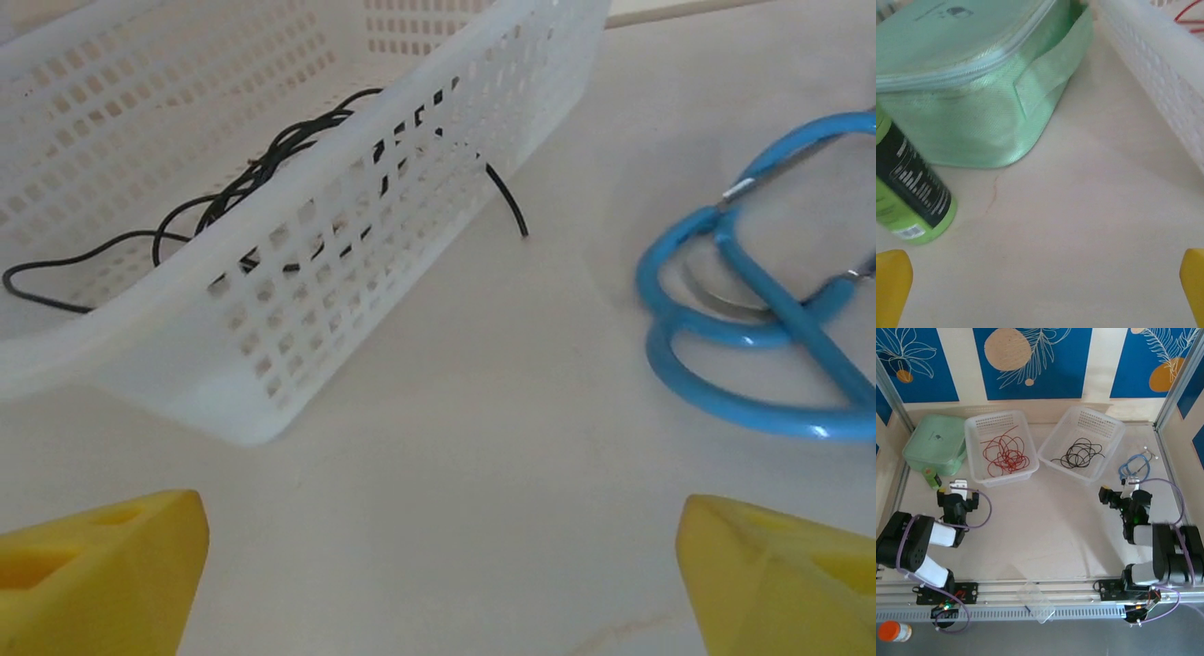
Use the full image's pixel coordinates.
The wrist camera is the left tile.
i need the depth for the spot at pixel <862, 446>
No need to be exact.
Answer: ~161mm
I want to know how far the spot at pixel <449, 222> is from the camera. No need to be exact.
Answer: ~238mm
Does the camera see the spot at pixel <660, 69> from a shorter distance than the spot at pixel <195, 243>?
Answer: no
Give me the range from the camera to the spot at pixel <109, 473>. No need to be exact.
Answer: ~211mm
the depth at the spot at pixel <864, 320>? No need to be exact.
Answer: ~187mm
Let me know the depth of the spot at pixel <638, 304>. No need to be exact.
Answer: ~214mm
Based on this photo, what's the distance between the spot at pixel <638, 304> and the spot at pixel <864, 320>? No need to be exact.
Answer: ~75mm
